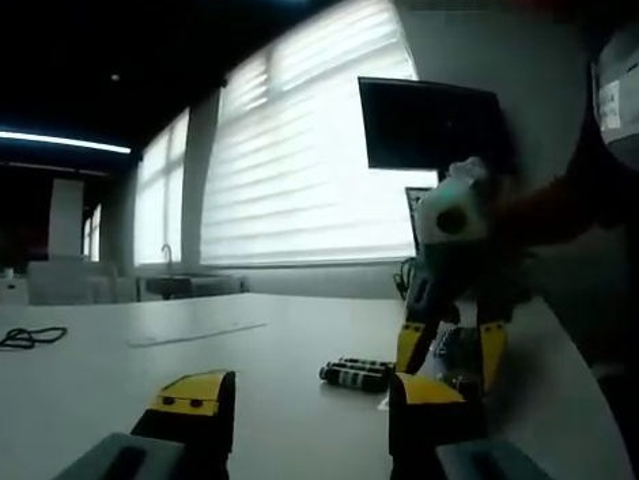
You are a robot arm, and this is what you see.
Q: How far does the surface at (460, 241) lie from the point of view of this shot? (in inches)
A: 9.4 in
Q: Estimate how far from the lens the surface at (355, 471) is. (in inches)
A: 5.2 in
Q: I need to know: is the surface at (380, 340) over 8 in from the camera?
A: yes
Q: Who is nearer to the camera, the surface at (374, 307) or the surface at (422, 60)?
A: the surface at (374, 307)
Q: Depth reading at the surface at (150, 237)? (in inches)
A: 127.2 in
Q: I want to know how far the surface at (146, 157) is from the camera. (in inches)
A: 145.9 in
